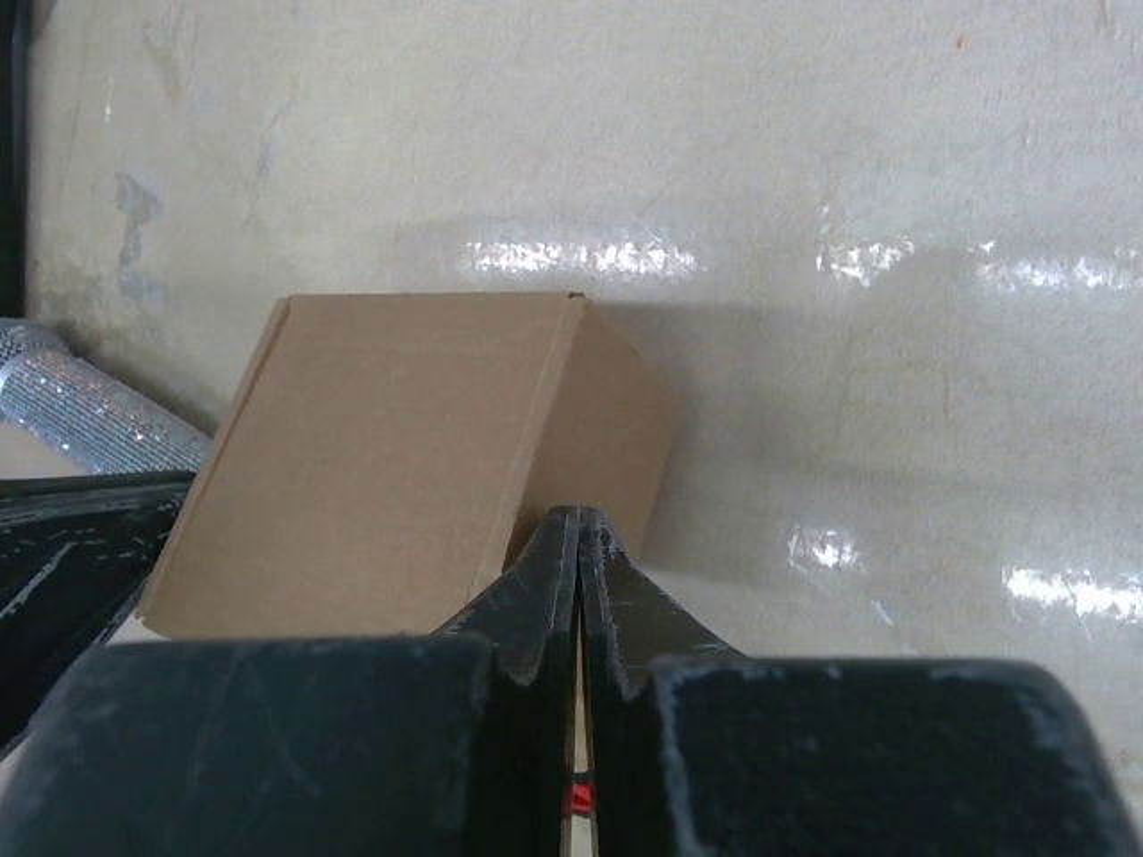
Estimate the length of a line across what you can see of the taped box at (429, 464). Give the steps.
Physical size ~ 12.7 cm
Endpoints: (206, 466), (663, 462)
Size in the image = sqrt((663 - 206)**2 + (466 - 462)**2) = 457 px
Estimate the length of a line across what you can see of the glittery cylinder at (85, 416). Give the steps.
Physical size ~ 3.9 cm
Endpoints: (61, 453), (110, 379)
Size in the image = sqrt((110 - 61)**2 + (453 - 379)**2) = 89 px
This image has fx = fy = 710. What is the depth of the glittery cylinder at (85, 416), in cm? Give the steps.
Distance from the camera = focal length * physical size / size in the image = 710 * 3.9 / 89 = 31.1 cm
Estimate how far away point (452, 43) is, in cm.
23.8
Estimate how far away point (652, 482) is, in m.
0.208
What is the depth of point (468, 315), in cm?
16.9
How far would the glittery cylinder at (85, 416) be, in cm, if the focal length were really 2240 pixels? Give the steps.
Distance from the camera = focal length * physical size / size in the image = 2240 * 3.9 / 89 = 98.2 cm
